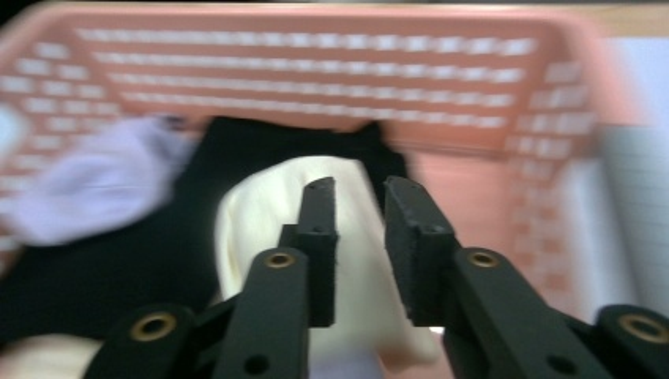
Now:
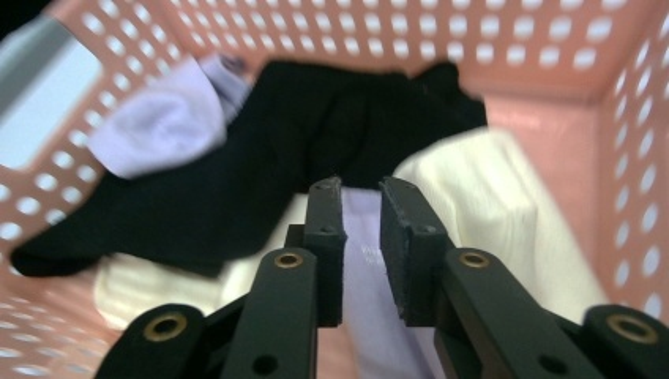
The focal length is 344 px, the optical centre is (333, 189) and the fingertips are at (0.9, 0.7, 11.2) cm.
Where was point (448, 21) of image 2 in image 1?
[376, 86]
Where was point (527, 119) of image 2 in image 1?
[444, 174]
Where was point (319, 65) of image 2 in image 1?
[262, 122]
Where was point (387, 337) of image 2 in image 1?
out of view
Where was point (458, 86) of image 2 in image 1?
[383, 144]
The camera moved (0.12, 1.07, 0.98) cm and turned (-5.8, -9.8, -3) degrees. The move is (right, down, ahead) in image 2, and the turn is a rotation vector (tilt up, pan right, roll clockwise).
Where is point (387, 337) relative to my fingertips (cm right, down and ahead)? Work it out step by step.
In image 1: out of view, so can't triangulate
Depth by eye: about 12.6 cm
Right of the camera = (x - centre x) * depth / focal length = (387 - 333) * 12.6 / 344 = 2.0 cm
Down from the camera = (y - centre y) * depth / focal length = (337 - 189) * 12.6 / 344 = 5.4 cm
From the fingertips = (right, down, depth) - fingertips = (2.0, 5.4, 12.6) - (0.9, 0.7, 11.2) = (1.1, 4.7, 1.4) cm
Is that point where the fingertips would close? no
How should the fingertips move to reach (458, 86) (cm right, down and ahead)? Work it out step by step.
In image 1: (383, 144)
Lens distortion: small
With the camera's turn undone = (383, 144) rotated by (5.8, 9.8, 3) degrees = (450, 110)
Parallax in y = 110 - 86 = 24 px
Pixels from centre = 110 - 189 = -79 px
Depth = (focal length * move down - pixels from centre * move ahead) / parallax = (344 * 1.07 - (-79) * 0.98) / 24 = (368.08 - (-77.42)) / 24 = 445.5 / 24 = 18.6 cm
Right of the camera = (x - centre x) * depth / focal length = (458 - 333) * 18.6 / 344 = 6.8 cm
Down from the camera = (y - centre y) * depth / focal length = (86 - 189) * 18.6 / 344 = -5.6 cm
From the fingertips = (right, down, depth) - fingertips = (6.8, -5.6, 18.6) - (0.9, 0.7, 11.2) = (5.9, -6.3, 7.4) cm
Is that point where the fingertips would close? no
